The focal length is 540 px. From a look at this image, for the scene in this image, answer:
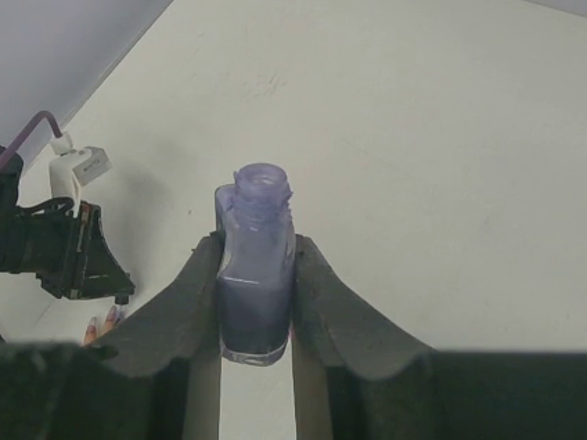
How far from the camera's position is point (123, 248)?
0.675m

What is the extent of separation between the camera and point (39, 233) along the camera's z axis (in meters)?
0.516

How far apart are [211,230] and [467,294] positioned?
294 millimetres

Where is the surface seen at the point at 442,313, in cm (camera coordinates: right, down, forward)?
(14.1, 8.8, 52.6)

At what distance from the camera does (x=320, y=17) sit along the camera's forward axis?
72.1 centimetres

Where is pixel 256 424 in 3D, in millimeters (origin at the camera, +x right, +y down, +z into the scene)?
(-36, 199, 540)

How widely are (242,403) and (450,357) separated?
54.8 cm

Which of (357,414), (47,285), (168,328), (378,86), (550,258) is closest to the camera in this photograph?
(357,414)

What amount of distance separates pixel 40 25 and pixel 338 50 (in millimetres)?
454

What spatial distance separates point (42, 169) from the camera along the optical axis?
78.4 cm

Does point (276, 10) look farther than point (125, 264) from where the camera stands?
Yes

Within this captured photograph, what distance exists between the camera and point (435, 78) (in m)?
0.628

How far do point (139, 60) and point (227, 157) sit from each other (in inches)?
10.30

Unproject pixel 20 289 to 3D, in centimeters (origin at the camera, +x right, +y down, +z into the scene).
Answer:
(-36.3, 9.3, 70.3)

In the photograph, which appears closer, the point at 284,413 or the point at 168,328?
the point at 168,328

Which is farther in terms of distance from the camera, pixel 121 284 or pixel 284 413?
pixel 121 284

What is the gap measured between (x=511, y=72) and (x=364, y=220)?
23.3 cm

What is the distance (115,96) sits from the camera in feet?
2.598

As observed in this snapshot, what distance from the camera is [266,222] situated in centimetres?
12.6

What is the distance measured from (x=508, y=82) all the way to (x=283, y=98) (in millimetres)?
266

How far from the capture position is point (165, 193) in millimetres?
688

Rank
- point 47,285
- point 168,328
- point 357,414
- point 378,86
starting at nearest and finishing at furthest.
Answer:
point 357,414, point 168,328, point 47,285, point 378,86

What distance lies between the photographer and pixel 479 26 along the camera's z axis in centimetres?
63.4
